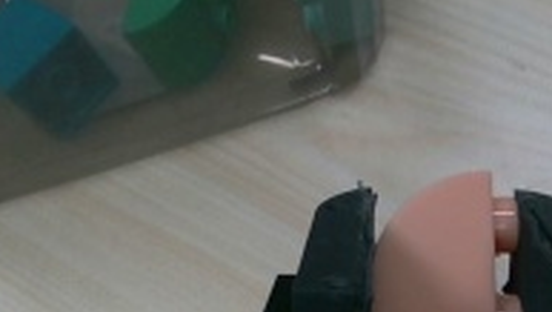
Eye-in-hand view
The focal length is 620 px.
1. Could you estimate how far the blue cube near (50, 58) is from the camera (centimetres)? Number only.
17.9
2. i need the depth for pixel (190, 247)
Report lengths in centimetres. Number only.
21.1
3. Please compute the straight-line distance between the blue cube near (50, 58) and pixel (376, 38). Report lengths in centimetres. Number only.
10.2
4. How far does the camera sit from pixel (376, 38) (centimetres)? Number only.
21.7
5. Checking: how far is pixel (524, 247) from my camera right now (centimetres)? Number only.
8.8
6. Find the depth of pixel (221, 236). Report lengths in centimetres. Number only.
21.1
